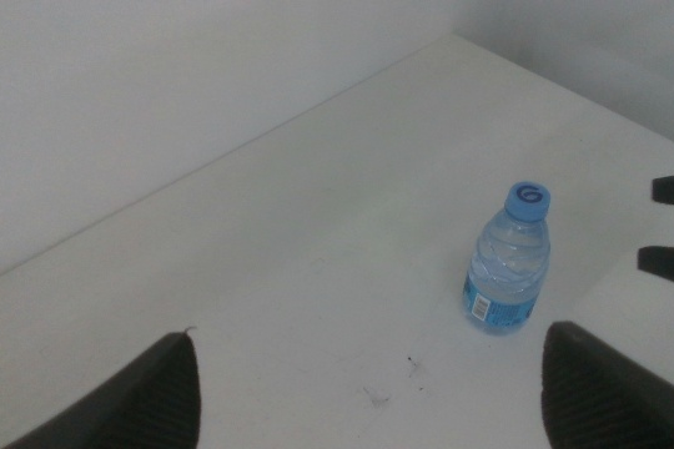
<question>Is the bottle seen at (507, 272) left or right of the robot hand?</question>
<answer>right</answer>
